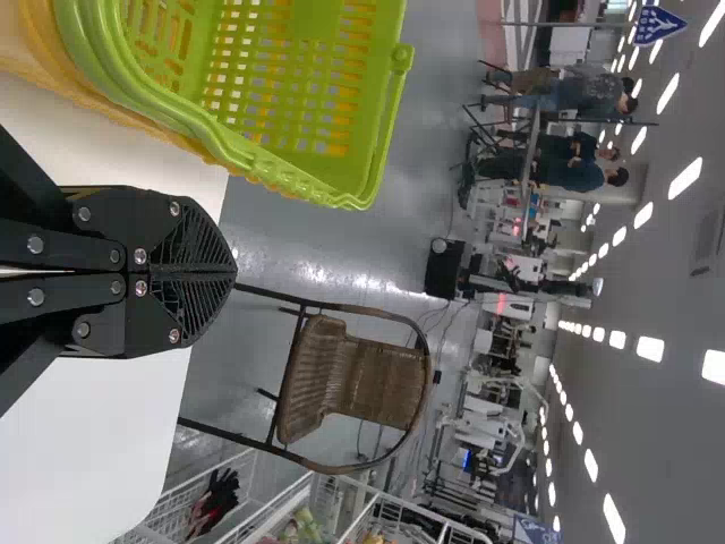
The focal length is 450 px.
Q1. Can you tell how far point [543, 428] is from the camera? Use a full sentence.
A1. Point [543, 428] lies at roughly 9489 millimeters from the camera.

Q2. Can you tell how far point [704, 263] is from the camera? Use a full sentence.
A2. Point [704, 263] lies at roughly 4676 millimeters from the camera.

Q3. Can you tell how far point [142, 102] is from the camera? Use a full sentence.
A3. Point [142, 102] lies at roughly 162 millimeters from the camera.

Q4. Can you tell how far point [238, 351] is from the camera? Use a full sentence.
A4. Point [238, 351] lies at roughly 1805 millimeters from the camera.

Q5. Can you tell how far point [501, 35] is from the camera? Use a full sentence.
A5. Point [501, 35] lies at roughly 5594 millimeters from the camera.

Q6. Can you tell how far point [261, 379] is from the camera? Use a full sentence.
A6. Point [261, 379] lies at roughly 1998 millimeters from the camera.

